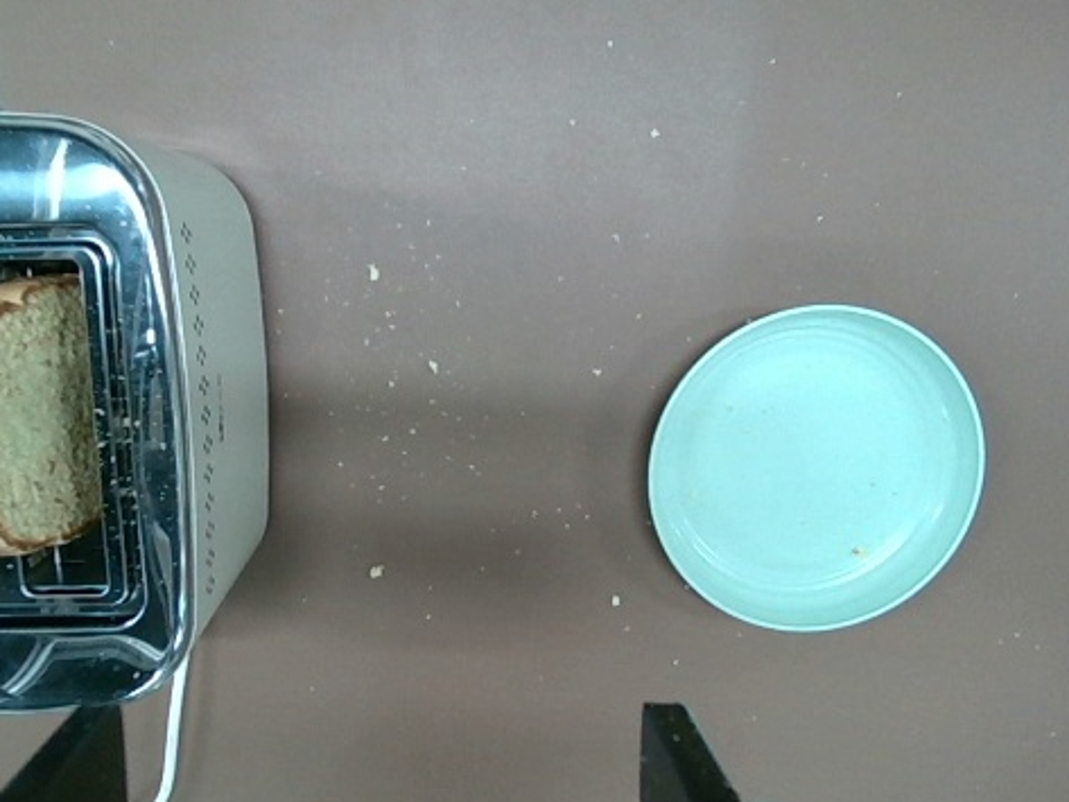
* **object width the blue plate at (x=819, y=455):** 7.8 inches
